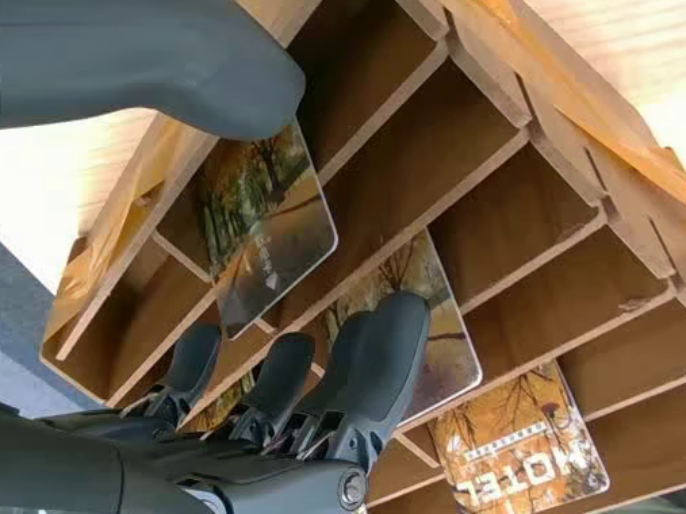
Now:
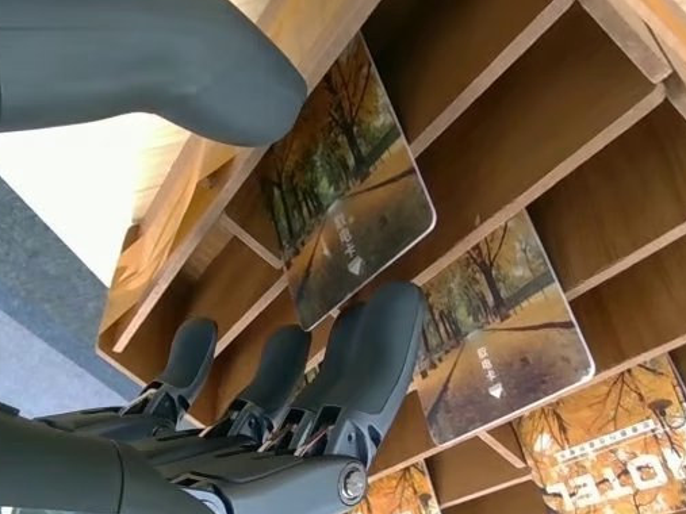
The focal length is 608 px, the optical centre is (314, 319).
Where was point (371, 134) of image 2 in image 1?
[286, 162]
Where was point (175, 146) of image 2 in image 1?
[118, 165]
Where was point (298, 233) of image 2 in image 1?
[224, 250]
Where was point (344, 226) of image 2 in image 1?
[263, 245]
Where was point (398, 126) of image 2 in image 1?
[308, 156]
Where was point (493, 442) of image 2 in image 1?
[409, 444]
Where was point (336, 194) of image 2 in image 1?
[257, 215]
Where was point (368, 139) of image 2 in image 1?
[284, 167]
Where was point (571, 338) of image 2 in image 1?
[463, 348]
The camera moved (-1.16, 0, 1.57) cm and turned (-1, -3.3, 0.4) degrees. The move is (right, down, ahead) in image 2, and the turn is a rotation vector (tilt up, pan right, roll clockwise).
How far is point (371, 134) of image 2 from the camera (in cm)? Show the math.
Match in image 1: (286, 162)
Lens distortion: small
With the camera's turn undone = (286, 162) rotated by (1, 3.3, -0.4) degrees = (320, 151)
Disparity in x = 320 - 371 = -51 px
Pixels from centre = 320 - 314 = 6 px
Depth = (focal length × move right - pixels from centre × move ahead) / disparity = (608 × (-1.16) - 6 × 1.57) / (-51) = (-705.28 - 9.42) / (-51) = -714.7 / (-51) = 14.0 cm
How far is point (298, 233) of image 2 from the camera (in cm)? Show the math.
Match in image 1: (224, 250)
Lens distortion: small
With the camera's turn undone = (224, 250) rotated by (1, 3.3, -0.4) degrees = (259, 240)
Disparity in x = 259 - 298 = -39 px
Pixels from centre = 259 - 314 = -55 px
Depth = (focal length × move right - pixels from centre × move ahead) / disparity = (608 × (-1.16) - (-55) × 1.57) / (-39) = (-705.28 - (-86.35)) / (-39) = -618.93 / (-39) = 15.9 cm
